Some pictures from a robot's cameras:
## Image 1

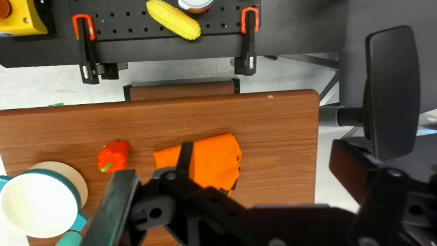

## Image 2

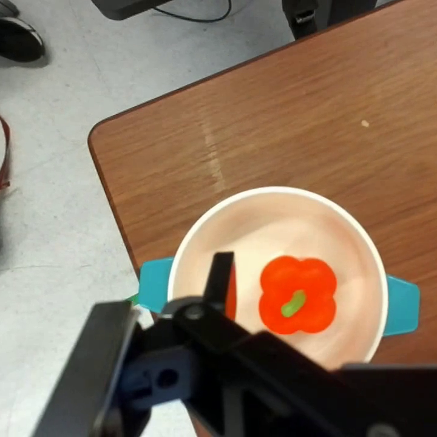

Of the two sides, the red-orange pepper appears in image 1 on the left.
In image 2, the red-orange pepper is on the right.
